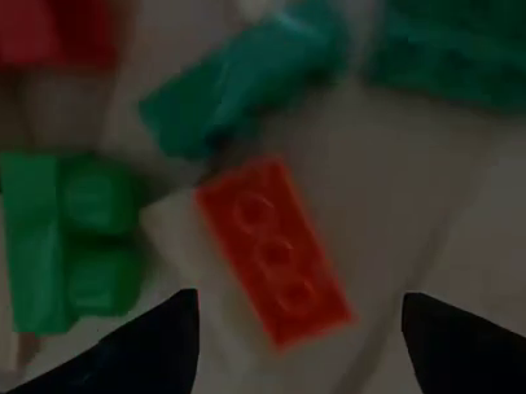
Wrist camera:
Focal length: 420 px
Input: How much is the width of the flat-lying orange brick seen at (275,253), in inches? Leave out the unit.
Output: 1.2
Input: Need to know how long the flat-lying orange brick seen at (275,253) is before moving on. [inches] Leave out the unit.
Output: 2.5
Input: At what distance from the camera does the green brick seen at (62,240) appear, in inches? Leave out the unit.
Output: 5.1
Input: How far off is the green brick seen at (62,240) from the flat-lying orange brick seen at (275,253), in inches? Leave out the unit.
Output: 2.7
